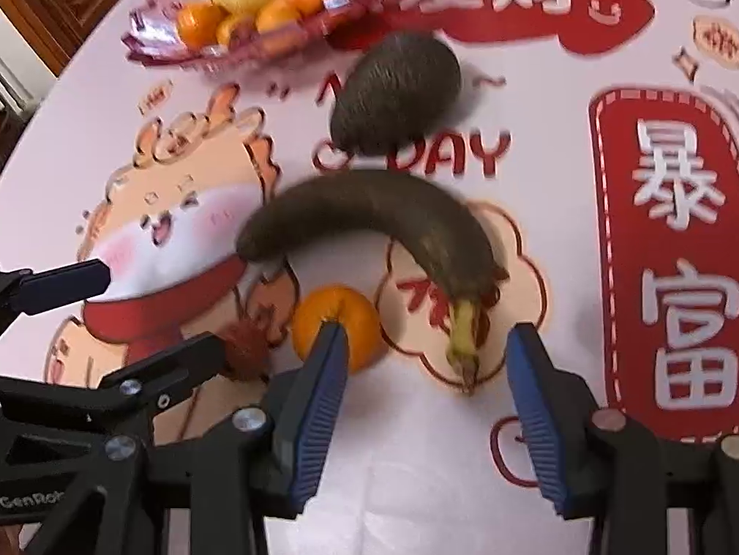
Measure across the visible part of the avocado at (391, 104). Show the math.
Actual size ≈ 7.9 cm
Opposite edges: (355, 155), (440, 38)
Size in the image = √((440 - 355)² + (155 - 38)²) = 145 px
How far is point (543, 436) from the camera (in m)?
0.083
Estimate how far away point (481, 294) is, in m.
0.192
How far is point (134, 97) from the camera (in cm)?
34.9
